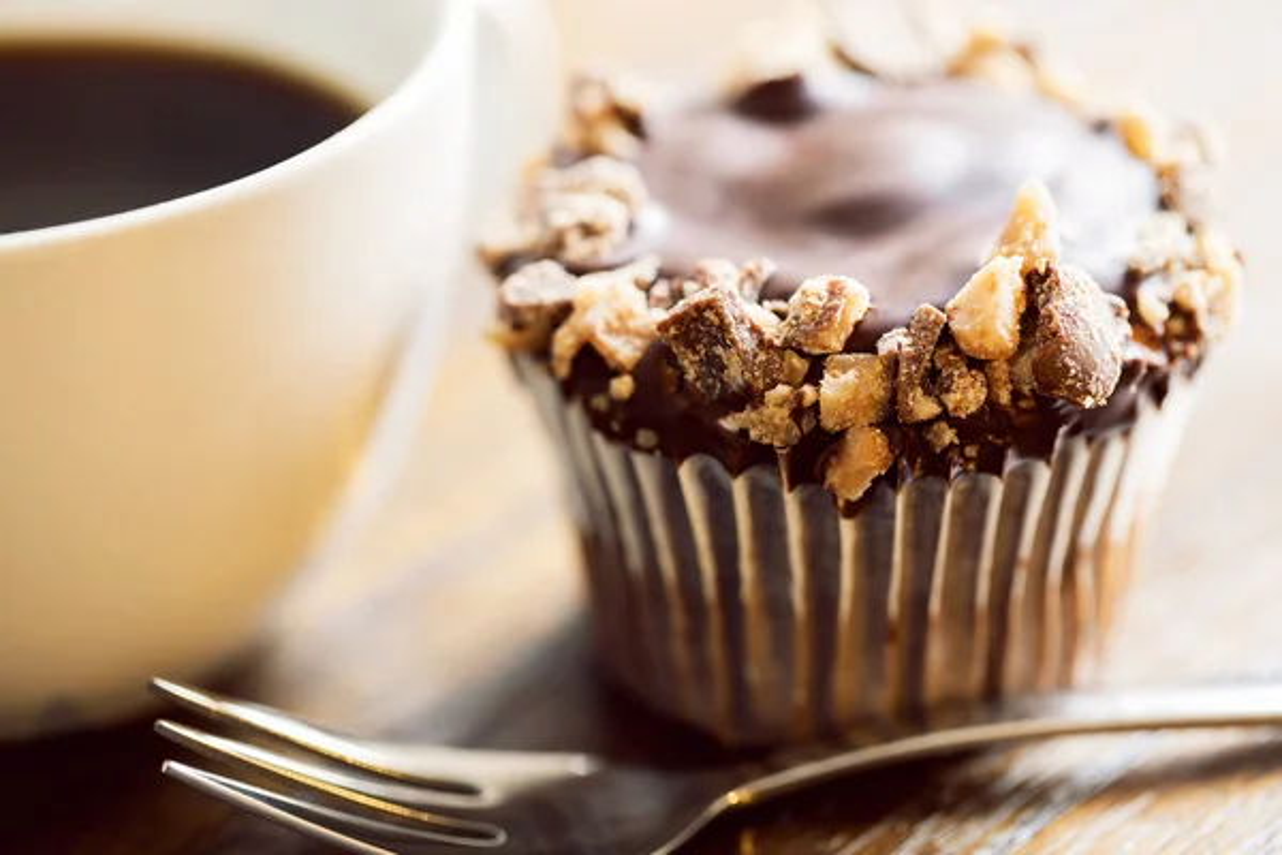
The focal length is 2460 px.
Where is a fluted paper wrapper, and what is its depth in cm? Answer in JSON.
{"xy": [857, 580], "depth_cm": 23.8}
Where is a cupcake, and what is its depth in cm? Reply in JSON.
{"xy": [860, 377], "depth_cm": 22.2}
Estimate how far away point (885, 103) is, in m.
0.259
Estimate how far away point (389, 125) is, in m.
0.227
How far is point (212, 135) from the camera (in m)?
0.255
